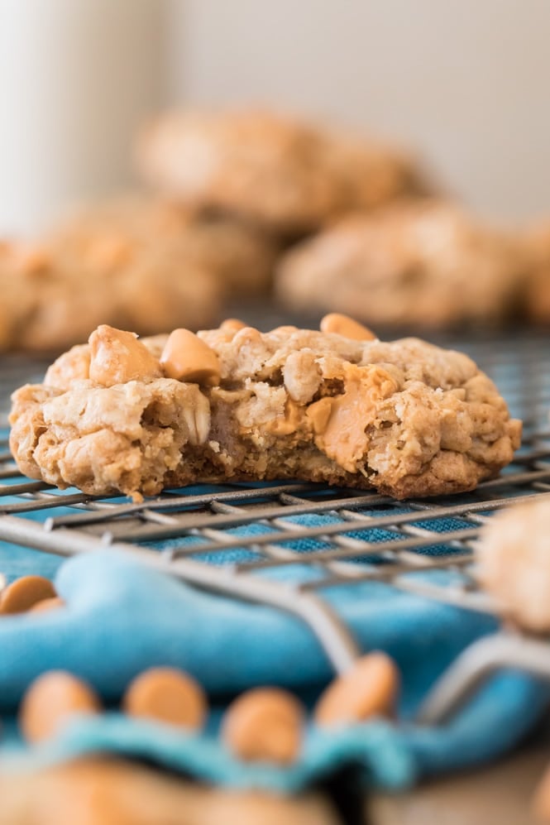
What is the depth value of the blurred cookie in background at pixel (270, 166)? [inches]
approx. 15.3in
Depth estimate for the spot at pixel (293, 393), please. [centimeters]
approx. 19.5cm
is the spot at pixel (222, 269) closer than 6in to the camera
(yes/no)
no
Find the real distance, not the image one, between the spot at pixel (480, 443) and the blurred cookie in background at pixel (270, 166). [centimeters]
approx. 19.6cm
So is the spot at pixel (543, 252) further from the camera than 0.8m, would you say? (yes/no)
no
